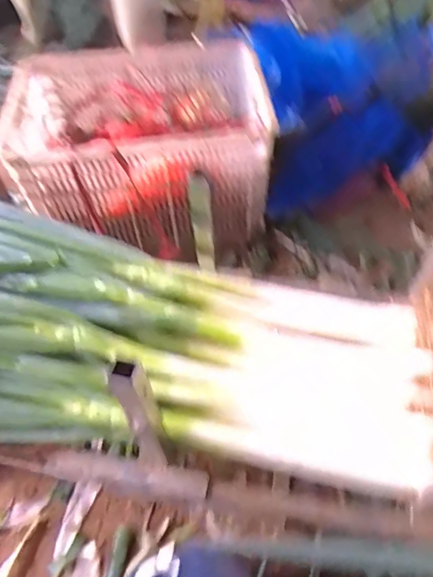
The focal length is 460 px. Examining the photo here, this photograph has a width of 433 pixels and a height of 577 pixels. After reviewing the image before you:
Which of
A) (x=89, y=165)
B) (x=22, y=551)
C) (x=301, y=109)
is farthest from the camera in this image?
(x=301, y=109)

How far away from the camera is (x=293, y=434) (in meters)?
0.604

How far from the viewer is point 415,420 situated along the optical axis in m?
0.588

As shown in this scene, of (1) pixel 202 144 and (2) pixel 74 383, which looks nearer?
(2) pixel 74 383

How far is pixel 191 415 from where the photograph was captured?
59.0 centimetres

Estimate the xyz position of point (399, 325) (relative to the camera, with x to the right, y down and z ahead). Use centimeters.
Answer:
(25.9, 5.2, 65.3)

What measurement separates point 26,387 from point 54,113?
85.4cm

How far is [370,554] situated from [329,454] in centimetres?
14.6

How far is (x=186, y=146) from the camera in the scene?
2.745ft

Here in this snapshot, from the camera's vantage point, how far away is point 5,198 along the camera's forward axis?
742mm

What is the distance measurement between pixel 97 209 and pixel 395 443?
0.725 metres

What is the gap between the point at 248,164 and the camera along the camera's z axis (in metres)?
0.911

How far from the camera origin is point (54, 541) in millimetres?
742

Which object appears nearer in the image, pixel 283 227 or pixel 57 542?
pixel 57 542

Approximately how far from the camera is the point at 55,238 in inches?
27.33

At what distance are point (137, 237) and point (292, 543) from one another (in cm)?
68.5

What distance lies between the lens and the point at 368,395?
0.619 metres

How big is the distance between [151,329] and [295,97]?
69.0 cm

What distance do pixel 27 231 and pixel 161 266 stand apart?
208mm

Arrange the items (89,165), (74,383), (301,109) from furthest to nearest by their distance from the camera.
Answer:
1. (301,109)
2. (89,165)
3. (74,383)

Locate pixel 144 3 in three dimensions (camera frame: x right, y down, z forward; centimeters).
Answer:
(-23.5, -92.8, 147.0)

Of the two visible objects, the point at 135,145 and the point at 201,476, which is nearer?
the point at 201,476

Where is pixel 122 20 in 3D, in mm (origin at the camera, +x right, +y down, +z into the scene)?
(-294, -844, 1421)
